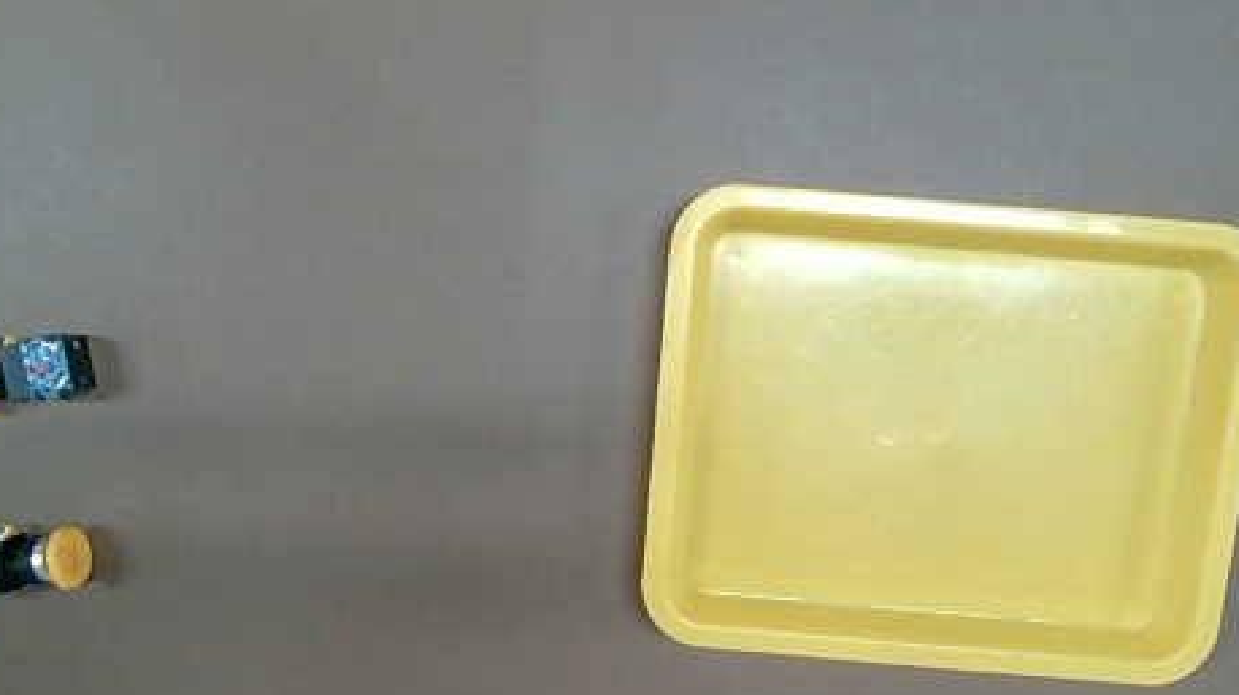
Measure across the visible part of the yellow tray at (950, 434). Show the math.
Physical size ≈ 26.3 cm
Opposite edges: (938, 667), (977, 206)
Apparent size = √((977 - 938)² + (667 - 206)²) = 463 px
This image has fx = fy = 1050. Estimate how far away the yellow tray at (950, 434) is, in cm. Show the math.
Distance from the camera = focal length · physical size / apparent size = 1050 · 26.3 / 463 = 59.6 cm
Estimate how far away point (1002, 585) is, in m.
0.62
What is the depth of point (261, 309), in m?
0.62
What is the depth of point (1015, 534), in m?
0.62
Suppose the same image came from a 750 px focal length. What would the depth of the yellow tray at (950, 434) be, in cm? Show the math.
Distance from the camera = focal length · physical size / apparent size = 750 · 26.3 / 463 = 42.6 cm
